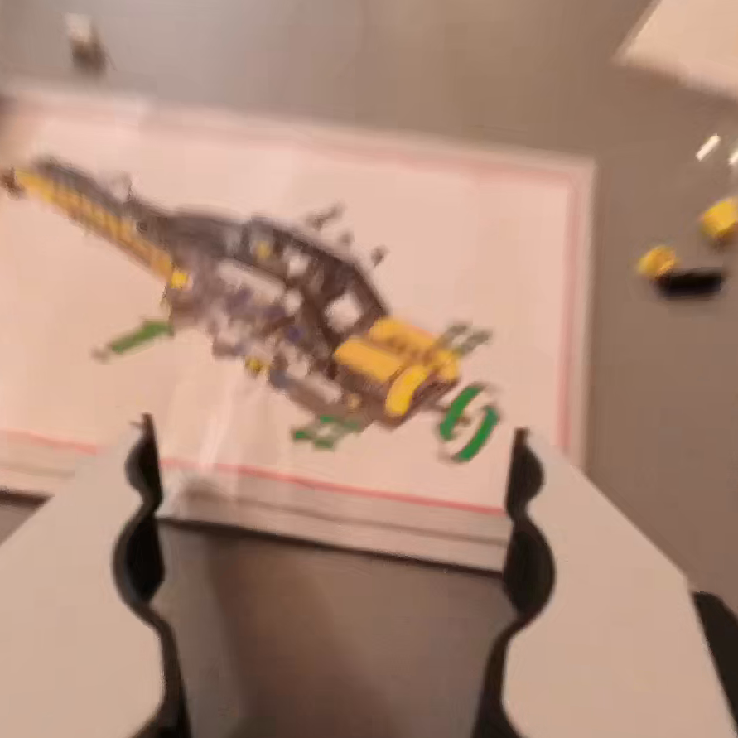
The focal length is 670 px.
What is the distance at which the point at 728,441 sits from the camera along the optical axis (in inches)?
6.85

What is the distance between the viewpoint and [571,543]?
9.5cm

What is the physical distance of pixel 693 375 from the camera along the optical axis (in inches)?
7.20

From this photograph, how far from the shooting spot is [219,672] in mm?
140

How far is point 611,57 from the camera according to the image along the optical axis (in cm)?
23.9

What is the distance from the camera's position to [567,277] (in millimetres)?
195

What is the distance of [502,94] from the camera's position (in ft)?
0.752

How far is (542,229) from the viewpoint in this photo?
20.3cm

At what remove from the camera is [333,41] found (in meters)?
0.238
